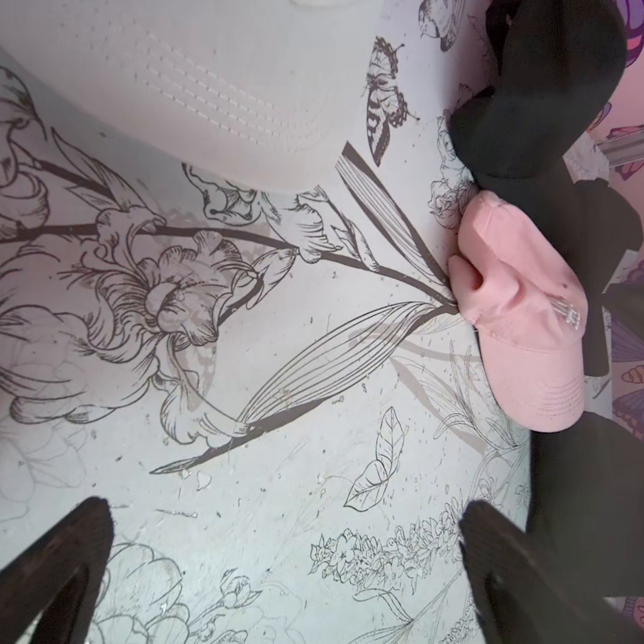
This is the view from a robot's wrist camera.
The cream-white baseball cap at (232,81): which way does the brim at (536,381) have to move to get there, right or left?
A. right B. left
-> B.
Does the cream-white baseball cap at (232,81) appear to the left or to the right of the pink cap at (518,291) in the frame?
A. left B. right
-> A.
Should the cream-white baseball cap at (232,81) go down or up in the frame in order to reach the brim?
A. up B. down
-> B.
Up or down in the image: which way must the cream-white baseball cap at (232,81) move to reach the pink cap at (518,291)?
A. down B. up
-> A.
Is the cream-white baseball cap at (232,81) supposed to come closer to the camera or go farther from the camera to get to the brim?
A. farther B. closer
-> A.
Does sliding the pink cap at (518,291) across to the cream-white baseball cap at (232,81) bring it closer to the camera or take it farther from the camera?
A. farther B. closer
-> B.
